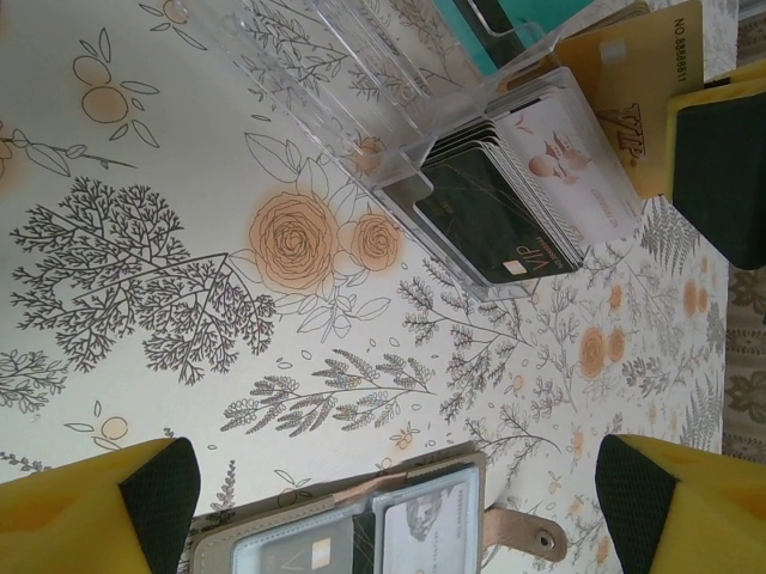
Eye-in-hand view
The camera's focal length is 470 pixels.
Query: If I poke the tan-orange credit card at x=631, y=65 on its left side, will it slide toward the centre of the photo?
Result: no
Query: If the robot turns its camera a little to the right, does the tan-orange credit card at x=631, y=65 move toward the middle of the view?
Result: yes
